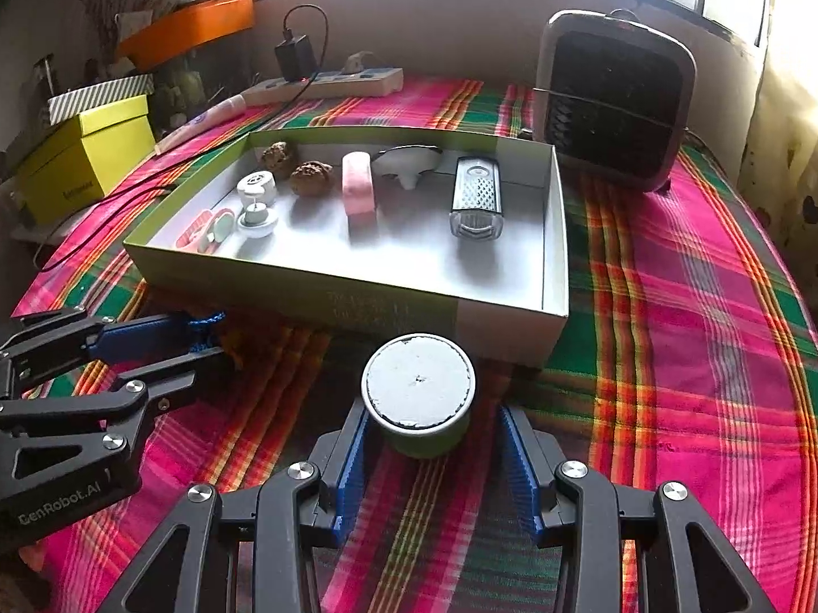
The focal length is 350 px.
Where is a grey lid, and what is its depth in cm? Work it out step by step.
Location: (418, 395)
Opposite edges: (378, 423), (470, 361)
Apparent size = sqrt((470 - 378)^2 + (423 - 361)^2) = 111 px
True size ≈ 3.3 cm
Distance from the camera = focal length * true size / apparent size = 350 * 3.3 / 111 = 10.4 cm
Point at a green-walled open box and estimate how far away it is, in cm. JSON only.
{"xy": [333, 299], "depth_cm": 13.1}
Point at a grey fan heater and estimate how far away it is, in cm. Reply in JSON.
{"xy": [610, 101], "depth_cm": 18.3}
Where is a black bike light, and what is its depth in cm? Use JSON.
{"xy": [476, 198], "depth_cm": 17.3}
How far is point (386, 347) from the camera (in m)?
0.108
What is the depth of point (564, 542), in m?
0.065
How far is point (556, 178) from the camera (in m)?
0.171
